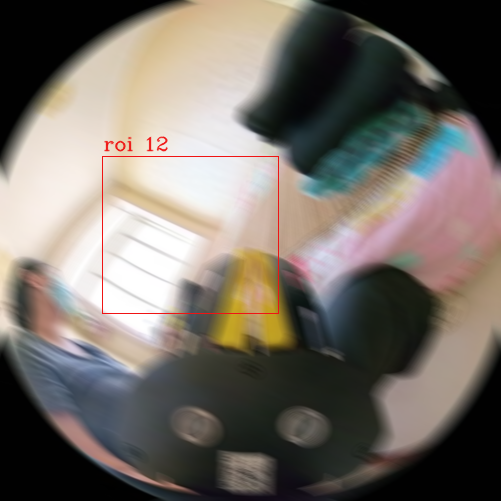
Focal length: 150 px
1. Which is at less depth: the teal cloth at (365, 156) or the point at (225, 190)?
teal cloth at (365, 156)
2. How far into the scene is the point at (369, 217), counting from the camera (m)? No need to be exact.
0.14
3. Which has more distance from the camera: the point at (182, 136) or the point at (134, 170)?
point at (134, 170)
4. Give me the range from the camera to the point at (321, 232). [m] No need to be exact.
0.22
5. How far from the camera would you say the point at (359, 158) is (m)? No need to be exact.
0.15
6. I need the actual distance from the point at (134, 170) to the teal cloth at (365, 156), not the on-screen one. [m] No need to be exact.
2.38
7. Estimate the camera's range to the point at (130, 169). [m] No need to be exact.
1.41
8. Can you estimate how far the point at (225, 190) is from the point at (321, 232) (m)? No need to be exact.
1.58
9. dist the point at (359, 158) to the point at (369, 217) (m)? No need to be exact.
0.09
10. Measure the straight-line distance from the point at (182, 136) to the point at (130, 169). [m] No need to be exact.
0.98
